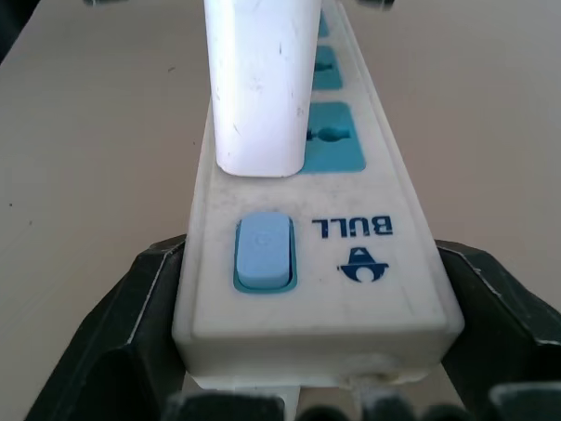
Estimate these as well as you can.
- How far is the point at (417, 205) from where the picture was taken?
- ~8.8 cm
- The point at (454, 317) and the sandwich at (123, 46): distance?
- The camera can't see the sandwich from here.
